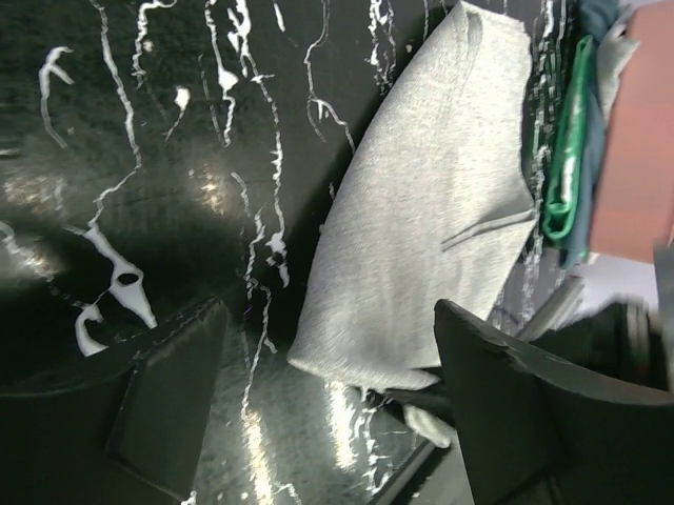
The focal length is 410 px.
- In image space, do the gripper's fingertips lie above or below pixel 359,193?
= Below.
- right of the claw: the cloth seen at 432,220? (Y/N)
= Y.
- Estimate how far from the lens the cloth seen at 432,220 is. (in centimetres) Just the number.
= 27.2
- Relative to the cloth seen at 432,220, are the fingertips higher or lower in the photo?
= Lower.
